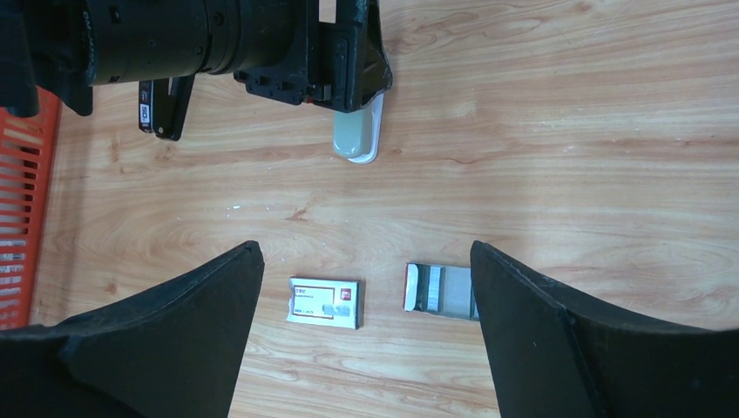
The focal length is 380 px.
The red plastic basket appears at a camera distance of 47 centimetres.
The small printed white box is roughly 4 centimetres across.
